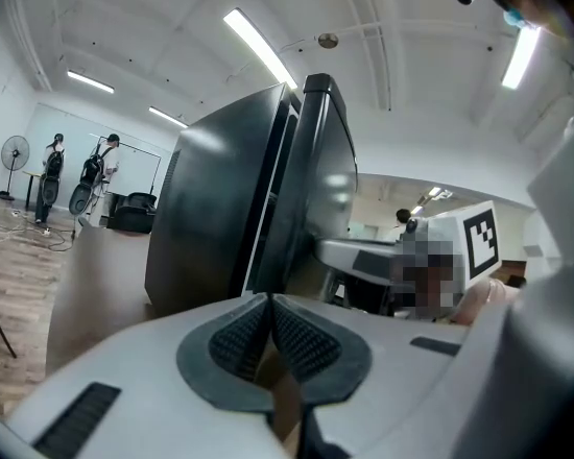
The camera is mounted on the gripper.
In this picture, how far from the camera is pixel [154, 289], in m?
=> 0.305 m
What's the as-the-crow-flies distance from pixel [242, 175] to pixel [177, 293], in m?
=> 0.238 m
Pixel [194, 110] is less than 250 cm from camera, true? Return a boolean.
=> False
